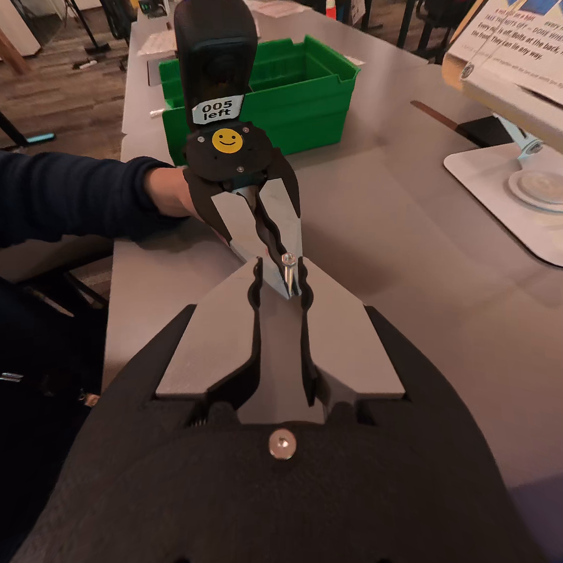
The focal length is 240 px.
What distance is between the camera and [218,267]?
0.289 metres

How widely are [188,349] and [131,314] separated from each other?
0.760ft

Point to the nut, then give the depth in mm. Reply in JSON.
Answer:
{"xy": [288, 259], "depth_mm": 173}

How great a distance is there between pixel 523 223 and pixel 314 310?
1.157ft

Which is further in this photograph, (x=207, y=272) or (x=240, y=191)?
(x=207, y=272)

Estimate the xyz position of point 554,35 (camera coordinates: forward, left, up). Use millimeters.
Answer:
(212, -245, 221)

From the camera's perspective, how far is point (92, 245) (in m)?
0.410

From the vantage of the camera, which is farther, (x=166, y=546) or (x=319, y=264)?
(x=319, y=264)

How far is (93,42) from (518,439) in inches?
230.01

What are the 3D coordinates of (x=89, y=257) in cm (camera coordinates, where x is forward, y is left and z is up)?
(40.7, 33.1, 4.1)

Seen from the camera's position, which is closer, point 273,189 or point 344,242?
point 273,189

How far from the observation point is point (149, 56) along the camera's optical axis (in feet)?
2.622

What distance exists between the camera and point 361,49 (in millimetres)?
680

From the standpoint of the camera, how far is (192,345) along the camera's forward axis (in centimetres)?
7.7

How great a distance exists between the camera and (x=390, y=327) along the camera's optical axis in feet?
0.279

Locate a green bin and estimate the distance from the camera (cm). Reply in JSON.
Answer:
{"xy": [289, 100], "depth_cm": 33.4}

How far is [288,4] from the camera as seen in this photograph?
106.7cm

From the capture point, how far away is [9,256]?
41.3cm

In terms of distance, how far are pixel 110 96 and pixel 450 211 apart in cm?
381.3
